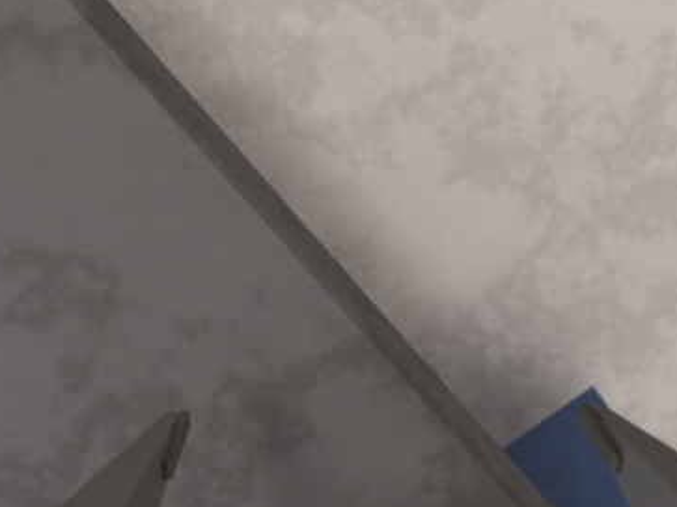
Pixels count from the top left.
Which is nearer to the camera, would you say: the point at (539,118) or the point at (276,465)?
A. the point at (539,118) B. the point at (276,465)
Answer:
B
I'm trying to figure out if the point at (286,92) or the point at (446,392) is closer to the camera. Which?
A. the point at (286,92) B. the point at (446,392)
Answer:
B
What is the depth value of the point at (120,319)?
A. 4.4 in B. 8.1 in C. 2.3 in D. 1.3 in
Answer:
B
